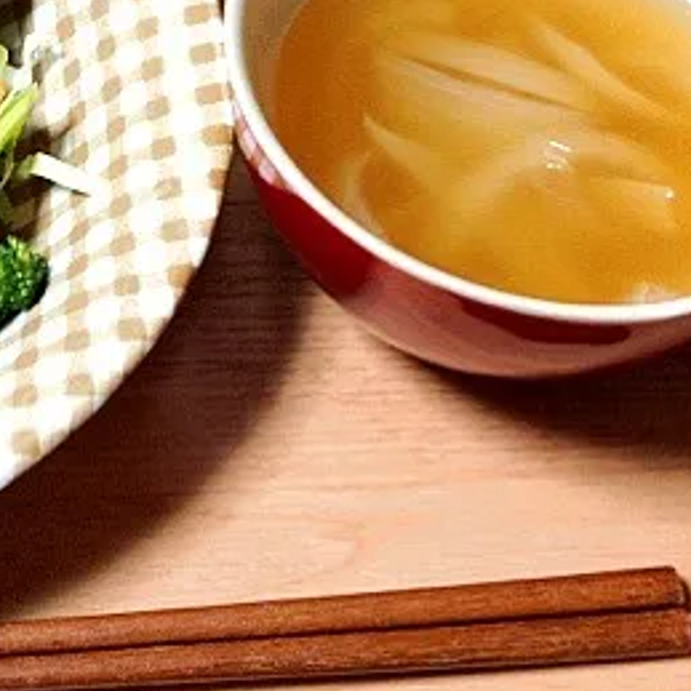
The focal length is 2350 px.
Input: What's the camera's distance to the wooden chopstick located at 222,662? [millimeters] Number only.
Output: 416
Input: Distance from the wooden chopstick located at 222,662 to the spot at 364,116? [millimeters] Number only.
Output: 105
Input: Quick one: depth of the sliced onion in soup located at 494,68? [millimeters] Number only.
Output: 450
